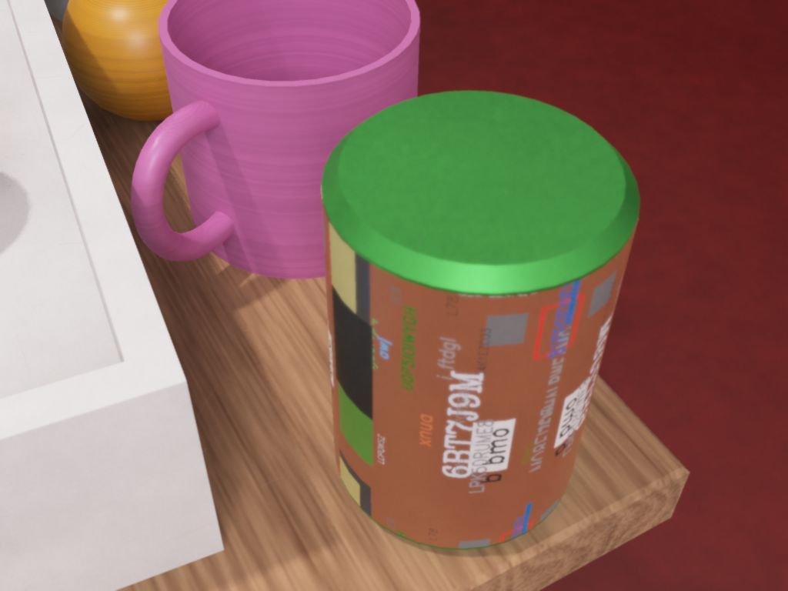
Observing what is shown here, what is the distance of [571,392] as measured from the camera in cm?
22.5

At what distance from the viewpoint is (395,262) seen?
0.634ft

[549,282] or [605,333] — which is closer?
[549,282]

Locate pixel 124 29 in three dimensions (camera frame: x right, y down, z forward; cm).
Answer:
(-10.8, -10.7, 36.9)

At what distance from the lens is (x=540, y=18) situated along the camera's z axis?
2053mm

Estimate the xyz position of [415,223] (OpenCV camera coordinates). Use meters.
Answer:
(0.005, -0.015, 0.198)

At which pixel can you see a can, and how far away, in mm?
[469, 308], 192 mm

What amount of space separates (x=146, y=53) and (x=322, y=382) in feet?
0.527

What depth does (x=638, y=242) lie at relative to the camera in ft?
4.977

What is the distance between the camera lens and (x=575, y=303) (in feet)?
0.652

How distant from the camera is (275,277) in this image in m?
0.345

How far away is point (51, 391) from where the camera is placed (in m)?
0.209

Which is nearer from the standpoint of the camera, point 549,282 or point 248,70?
point 549,282

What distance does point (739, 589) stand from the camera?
3.547 feet

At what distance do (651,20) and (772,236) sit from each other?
73.4 cm

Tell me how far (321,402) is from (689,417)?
3.470 feet

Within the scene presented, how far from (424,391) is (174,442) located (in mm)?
63

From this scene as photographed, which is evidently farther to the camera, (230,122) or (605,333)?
(230,122)
